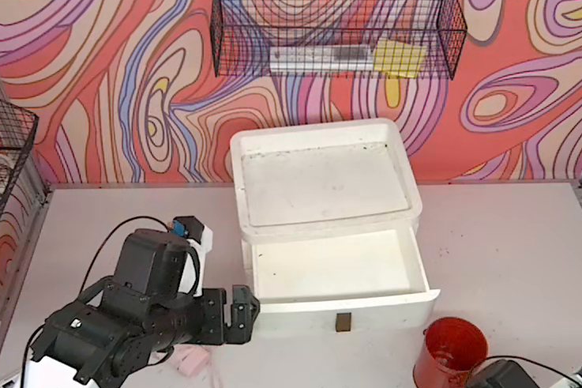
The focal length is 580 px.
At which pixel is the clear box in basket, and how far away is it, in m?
(327, 58), 0.828 m
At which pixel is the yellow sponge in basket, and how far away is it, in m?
(391, 55), 0.926 m
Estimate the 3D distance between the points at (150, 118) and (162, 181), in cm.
15.7
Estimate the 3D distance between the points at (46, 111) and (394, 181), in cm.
69.0
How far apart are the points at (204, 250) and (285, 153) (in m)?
0.32
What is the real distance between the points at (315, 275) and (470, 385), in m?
0.31
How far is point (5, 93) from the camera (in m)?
1.08
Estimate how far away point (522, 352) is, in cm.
97.6
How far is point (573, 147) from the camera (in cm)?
120.6
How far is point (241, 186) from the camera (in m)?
0.87
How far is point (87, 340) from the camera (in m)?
0.49
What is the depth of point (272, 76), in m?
1.08
